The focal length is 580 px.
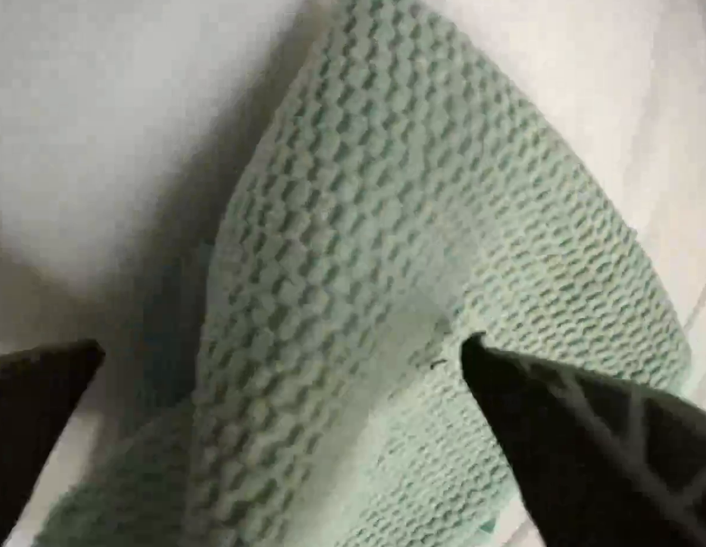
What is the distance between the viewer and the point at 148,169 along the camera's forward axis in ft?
0.343

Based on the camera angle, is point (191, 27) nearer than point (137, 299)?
Yes

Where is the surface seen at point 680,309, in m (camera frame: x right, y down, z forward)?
(0.146, 0.017, 0.258)

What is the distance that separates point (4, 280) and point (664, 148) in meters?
0.203

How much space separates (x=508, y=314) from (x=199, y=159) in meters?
0.086

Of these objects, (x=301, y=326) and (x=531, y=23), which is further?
(x=531, y=23)

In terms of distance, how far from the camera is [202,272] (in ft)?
0.401

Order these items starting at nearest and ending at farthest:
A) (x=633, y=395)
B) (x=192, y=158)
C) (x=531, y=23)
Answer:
1. (x=633, y=395)
2. (x=192, y=158)
3. (x=531, y=23)

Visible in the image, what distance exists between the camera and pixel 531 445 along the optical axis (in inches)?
3.72

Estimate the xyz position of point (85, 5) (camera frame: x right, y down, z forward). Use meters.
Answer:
(-0.043, -0.043, 0.082)

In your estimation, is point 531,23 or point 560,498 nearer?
point 560,498

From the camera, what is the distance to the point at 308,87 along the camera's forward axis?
10.1 cm

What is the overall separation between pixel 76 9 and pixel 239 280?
0.054 metres

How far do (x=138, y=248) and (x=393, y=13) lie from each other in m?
0.070

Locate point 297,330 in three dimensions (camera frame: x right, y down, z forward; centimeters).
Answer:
(-1.0, 1.0, 10.4)

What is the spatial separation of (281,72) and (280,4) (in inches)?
0.52

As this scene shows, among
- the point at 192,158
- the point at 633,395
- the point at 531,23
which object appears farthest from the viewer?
the point at 531,23

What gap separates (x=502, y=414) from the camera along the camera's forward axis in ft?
0.339

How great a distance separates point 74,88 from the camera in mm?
89

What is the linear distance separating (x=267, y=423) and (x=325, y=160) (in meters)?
0.047

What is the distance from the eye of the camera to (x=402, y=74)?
0.103 meters

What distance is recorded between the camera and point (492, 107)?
11.5 centimetres

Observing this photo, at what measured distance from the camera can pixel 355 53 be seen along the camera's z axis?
0.329 ft
